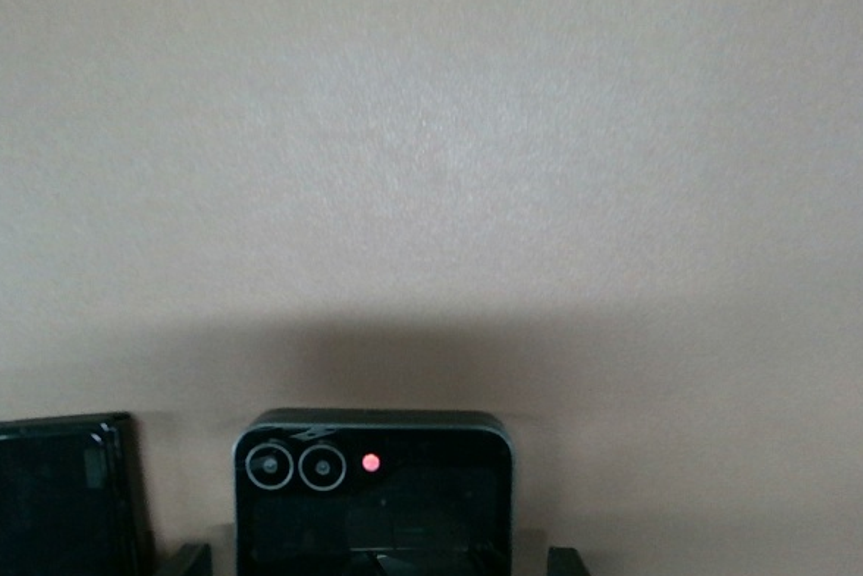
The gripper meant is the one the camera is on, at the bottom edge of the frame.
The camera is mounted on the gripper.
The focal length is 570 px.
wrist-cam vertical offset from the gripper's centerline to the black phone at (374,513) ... Up 1 inch
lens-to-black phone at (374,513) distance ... 5 inches
